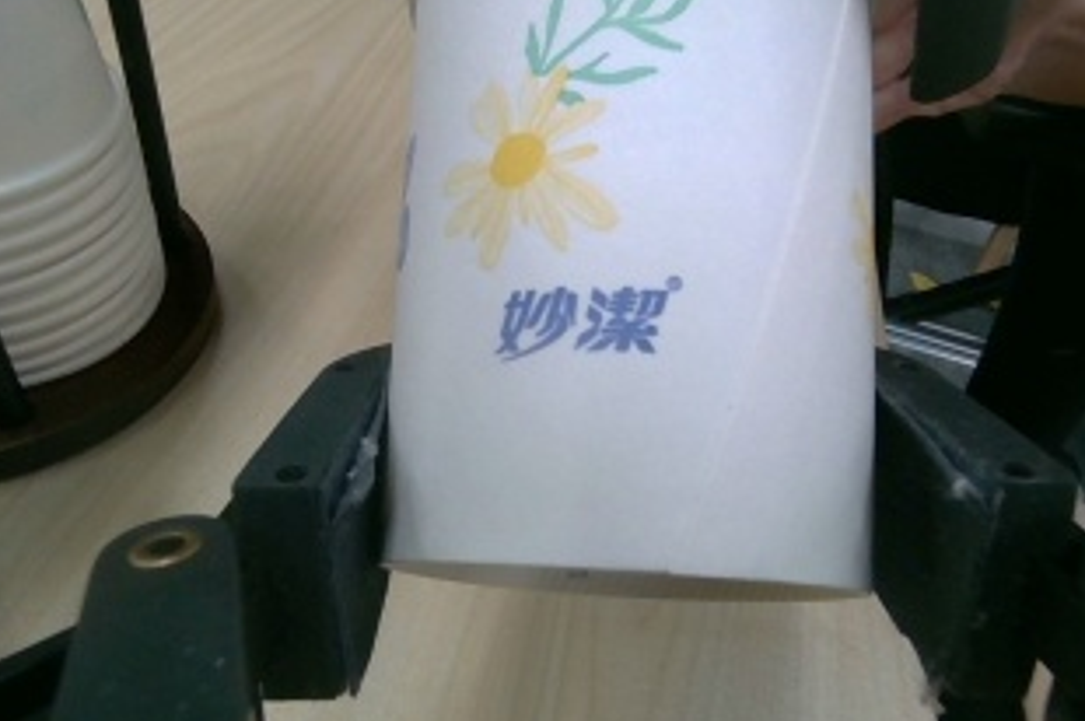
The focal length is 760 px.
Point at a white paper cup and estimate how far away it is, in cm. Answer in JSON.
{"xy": [631, 376], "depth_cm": 5.9}
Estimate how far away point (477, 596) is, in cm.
17.0
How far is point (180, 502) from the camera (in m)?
0.171
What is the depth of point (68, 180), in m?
0.150
